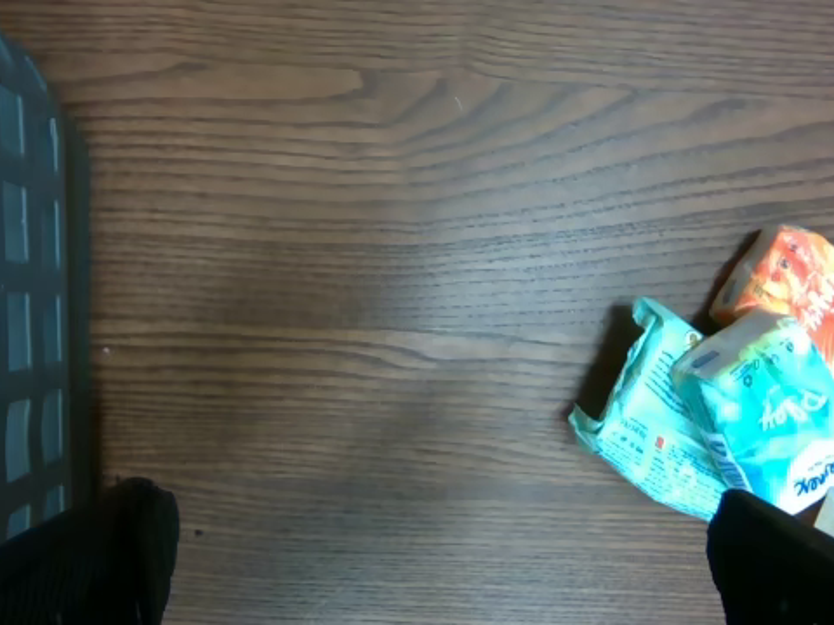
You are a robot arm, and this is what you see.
Along the gripper's pointing direction, the orange packet lies ahead of the fingertips by sixteen centimetres.
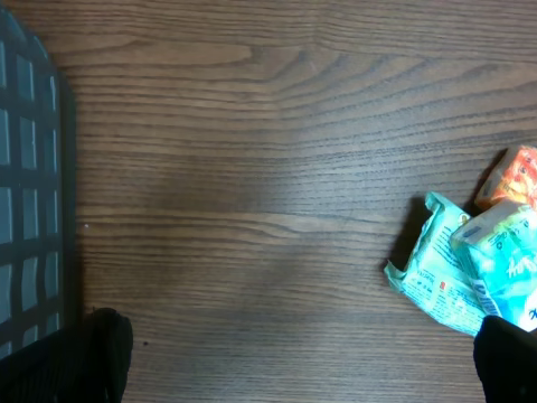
Along the gripper's pointing direction, the orange pack lies ahead of the fingertips by sixteen centimetres.
